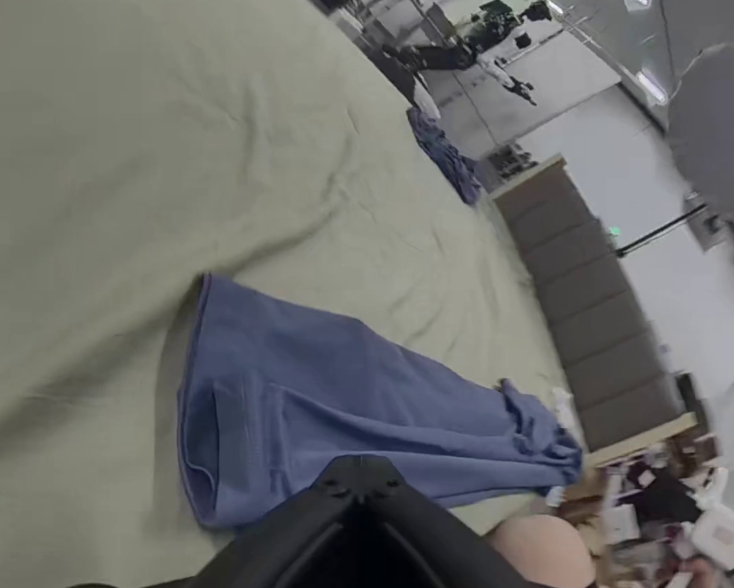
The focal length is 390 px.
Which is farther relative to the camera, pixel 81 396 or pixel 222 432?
pixel 222 432

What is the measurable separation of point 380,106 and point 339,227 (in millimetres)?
550

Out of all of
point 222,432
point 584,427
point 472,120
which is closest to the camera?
point 222,432

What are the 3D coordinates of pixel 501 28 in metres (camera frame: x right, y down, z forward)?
(0.969, -1.907, 2.296)

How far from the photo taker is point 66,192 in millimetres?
170

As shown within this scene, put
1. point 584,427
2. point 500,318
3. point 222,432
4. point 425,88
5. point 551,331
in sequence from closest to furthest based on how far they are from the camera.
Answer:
point 222,432 → point 500,318 → point 584,427 → point 551,331 → point 425,88

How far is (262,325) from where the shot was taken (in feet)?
0.799

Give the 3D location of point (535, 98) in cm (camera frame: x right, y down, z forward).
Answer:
(145.4, -167.4, 290.7)

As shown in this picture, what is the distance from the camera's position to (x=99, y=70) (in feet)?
0.721

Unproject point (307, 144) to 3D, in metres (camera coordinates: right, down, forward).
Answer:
(-0.069, -0.174, 0.433)

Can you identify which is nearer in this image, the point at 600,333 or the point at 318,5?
the point at 600,333

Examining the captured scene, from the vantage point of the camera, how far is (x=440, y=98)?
371.6 cm

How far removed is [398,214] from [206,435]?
17.75 inches

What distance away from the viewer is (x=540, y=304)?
4.532ft

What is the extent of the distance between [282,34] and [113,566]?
2.302 feet

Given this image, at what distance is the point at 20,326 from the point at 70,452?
2.32 inches

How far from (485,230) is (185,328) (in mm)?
1041

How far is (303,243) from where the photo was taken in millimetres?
334

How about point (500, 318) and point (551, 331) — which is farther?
point (551, 331)

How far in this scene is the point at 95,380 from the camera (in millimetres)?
148

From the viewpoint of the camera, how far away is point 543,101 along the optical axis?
2.839 metres

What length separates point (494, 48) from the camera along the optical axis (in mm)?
2376

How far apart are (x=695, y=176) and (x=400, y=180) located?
1606 mm
